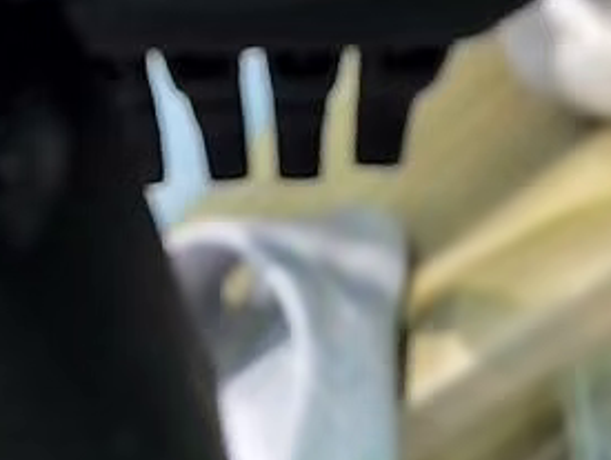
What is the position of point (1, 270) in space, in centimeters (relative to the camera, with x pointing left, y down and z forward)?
(2.3, 0.3, 5.0)

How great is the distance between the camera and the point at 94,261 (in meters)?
0.055

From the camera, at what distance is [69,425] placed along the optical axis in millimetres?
57

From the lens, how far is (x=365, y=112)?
0.128 m

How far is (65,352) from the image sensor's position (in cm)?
5.4

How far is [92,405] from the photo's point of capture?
0.057 m

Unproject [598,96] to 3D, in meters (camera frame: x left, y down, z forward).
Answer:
(-0.078, -0.036, 0.177)

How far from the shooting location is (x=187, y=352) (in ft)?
0.216

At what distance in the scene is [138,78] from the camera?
11.5cm

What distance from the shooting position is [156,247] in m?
0.061

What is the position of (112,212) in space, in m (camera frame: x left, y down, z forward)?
(0.016, -0.002, 0.056)

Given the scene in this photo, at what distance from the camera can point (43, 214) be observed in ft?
0.166

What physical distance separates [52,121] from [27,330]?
16 mm
